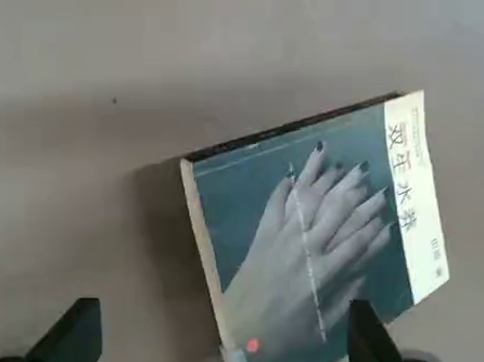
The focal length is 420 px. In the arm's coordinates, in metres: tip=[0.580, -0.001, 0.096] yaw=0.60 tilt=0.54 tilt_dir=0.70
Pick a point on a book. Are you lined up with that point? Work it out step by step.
Book: at (314, 211)
Going straight down, the gripper lands at: (148, 247)
Error right in the image: about 0.101 m
Error up in the image: about 0.015 m
Image right, in the arm's axes = (cos(yaw), sin(yaw)) = (cos(0.60), sin(0.60)) = (0.825, 0.565)
Image up, in the arm's axes = (-sin(yaw), cos(yaw)) = (-0.565, 0.825)
Move = error right * image right + error up * image up = 0.101 * (0.825, 0.565) + 0.015 * (-0.565, 0.825) = (0.075, 0.069) m
Target = tip + move = (0.580, -0.001) + (0.075, 0.069) = (0.655, 0.068) m
Distance to move = sqrt(0.075^2 + 0.069^2) = 0.102 m
Lined up (within 0.02 m)? 0.102 >= 0.02, so no
